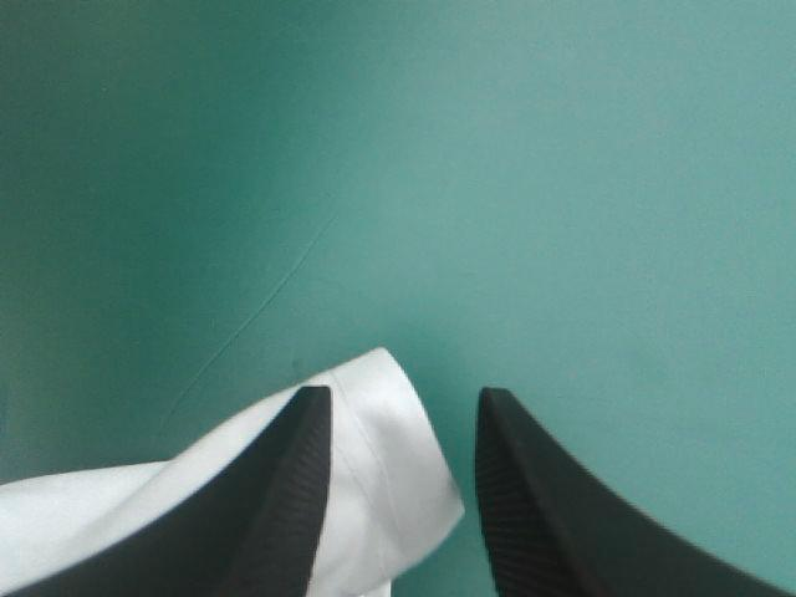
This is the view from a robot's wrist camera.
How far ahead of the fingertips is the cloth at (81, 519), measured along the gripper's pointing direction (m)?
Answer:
Roughly 0.035 m ahead of the tips.
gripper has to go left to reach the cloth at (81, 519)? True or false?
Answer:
True.
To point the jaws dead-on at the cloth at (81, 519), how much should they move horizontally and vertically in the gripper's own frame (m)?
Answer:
It's 0.090 m to the left and 0.054 m down.
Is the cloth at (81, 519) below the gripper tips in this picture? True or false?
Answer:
True.
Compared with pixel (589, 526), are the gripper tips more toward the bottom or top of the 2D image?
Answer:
The gripper tips are nearer the top of the 2D image than pixel (589, 526).
